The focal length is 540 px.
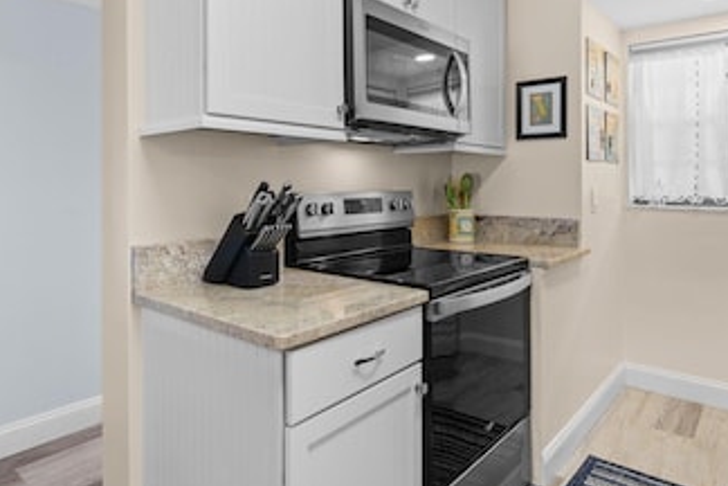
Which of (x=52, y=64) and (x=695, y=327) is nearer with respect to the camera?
(x=52, y=64)

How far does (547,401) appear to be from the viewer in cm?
243

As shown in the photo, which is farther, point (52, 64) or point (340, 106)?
point (52, 64)

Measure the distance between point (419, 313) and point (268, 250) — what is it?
1.65ft

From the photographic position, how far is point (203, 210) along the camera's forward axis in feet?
6.13

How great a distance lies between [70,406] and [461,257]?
224cm

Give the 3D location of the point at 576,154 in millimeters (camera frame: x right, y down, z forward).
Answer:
(1027, -455, 2664)

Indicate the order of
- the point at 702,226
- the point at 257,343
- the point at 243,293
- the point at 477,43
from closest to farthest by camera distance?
1. the point at 257,343
2. the point at 243,293
3. the point at 477,43
4. the point at 702,226

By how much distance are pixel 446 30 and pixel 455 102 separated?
0.34 metres

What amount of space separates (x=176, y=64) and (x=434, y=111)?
108 cm

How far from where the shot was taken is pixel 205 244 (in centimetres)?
188

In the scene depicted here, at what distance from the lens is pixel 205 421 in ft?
4.92

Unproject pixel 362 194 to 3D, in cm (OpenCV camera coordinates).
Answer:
(-1, -23, 238)

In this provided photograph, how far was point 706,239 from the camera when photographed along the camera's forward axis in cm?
312

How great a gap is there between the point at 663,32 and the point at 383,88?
212 cm

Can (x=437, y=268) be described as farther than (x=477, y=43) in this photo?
No

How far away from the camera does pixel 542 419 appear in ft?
7.95

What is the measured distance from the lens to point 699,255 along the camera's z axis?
10.3ft

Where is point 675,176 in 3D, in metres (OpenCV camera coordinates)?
(1.77, -0.41, 3.17)

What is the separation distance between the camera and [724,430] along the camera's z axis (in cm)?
296

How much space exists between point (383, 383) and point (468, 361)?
0.45m

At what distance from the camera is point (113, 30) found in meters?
1.63

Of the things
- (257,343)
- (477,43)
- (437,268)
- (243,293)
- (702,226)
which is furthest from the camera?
(702,226)
